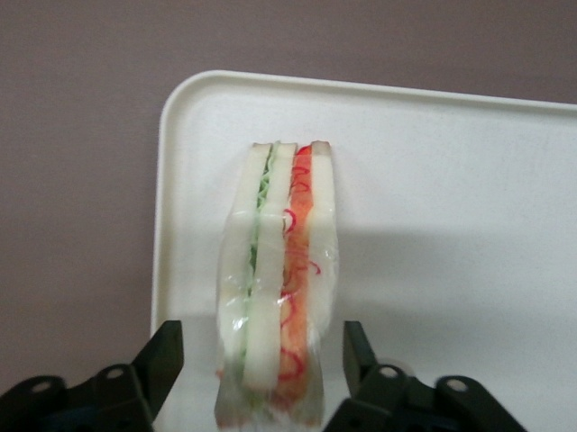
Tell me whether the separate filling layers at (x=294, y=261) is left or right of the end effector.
The answer is right.
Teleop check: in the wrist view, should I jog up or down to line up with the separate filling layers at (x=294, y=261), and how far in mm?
35 millimetres up in the tool frame.
